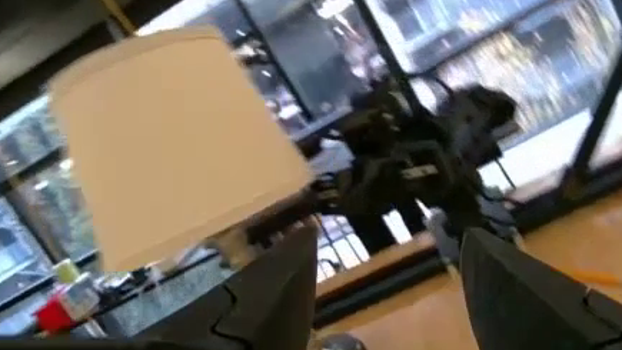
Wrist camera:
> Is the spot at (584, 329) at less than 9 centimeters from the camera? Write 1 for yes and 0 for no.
1
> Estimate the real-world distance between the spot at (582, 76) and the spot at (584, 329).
Best guess: 3272 millimeters.
